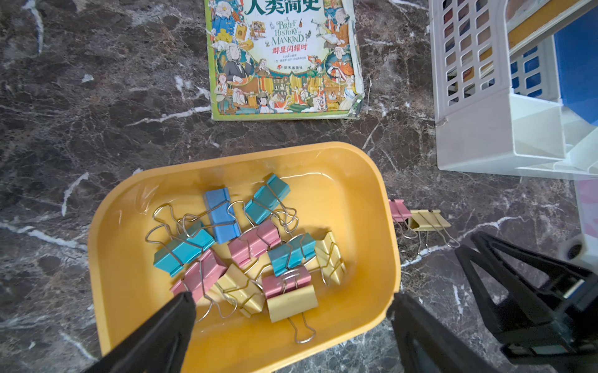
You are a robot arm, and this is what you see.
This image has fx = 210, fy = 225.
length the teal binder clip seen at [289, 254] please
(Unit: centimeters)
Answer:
around 5.1 centimeters
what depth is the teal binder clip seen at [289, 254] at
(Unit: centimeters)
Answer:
around 22.1 centimeters
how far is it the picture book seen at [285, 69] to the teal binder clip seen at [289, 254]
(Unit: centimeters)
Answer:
around 20.3 centimeters
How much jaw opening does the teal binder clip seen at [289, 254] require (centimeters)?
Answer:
around 2.7 centimeters
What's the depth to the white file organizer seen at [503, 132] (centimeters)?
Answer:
around 22.6 centimeters
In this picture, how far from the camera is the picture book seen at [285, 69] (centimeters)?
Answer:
around 25.3 centimeters
